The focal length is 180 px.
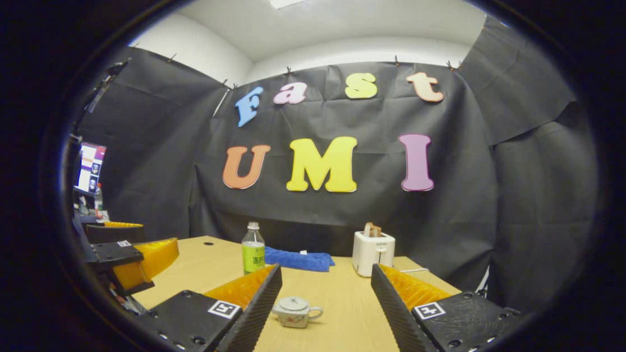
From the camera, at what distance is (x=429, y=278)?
465mm

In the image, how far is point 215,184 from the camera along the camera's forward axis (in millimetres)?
1208

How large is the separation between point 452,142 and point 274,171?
1.023 meters

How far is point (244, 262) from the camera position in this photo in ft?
1.299

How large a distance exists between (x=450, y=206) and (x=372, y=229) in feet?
1.414

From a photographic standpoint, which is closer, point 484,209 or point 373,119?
point 484,209

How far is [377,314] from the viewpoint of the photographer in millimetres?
285

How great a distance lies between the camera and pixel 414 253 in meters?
0.730

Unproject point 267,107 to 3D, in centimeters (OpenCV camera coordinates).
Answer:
(-35.4, -61.2, 131.6)

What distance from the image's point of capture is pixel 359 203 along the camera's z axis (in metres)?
0.847

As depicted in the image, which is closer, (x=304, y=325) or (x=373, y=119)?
(x=304, y=325)

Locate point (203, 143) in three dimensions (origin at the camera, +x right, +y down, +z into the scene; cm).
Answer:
(-96.4, -36.5, 141.5)

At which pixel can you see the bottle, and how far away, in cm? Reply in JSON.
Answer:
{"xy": [253, 250], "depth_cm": 40.2}

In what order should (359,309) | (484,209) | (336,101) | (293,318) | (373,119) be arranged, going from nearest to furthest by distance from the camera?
1. (293,318)
2. (359,309)
3. (484,209)
4. (373,119)
5. (336,101)

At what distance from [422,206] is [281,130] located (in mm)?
971

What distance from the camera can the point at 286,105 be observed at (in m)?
1.226

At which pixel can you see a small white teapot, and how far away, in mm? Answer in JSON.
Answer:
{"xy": [294, 311], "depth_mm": 236}

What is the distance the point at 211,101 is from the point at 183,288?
1765 millimetres

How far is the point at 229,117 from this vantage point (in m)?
1.457
